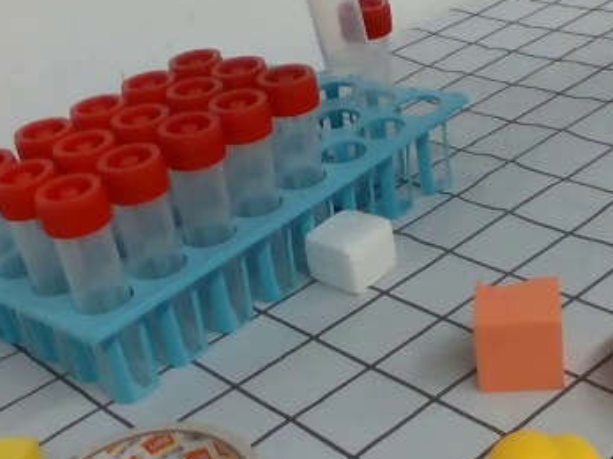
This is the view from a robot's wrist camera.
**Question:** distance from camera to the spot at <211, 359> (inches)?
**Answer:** 20.9 in

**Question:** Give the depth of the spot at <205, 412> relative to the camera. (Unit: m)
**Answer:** 0.494 m

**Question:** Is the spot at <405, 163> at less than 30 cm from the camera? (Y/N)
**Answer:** N

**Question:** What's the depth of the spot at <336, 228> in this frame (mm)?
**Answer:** 561 mm

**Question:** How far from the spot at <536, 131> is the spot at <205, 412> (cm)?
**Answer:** 33.9 cm

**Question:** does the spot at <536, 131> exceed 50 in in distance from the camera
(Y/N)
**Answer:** N

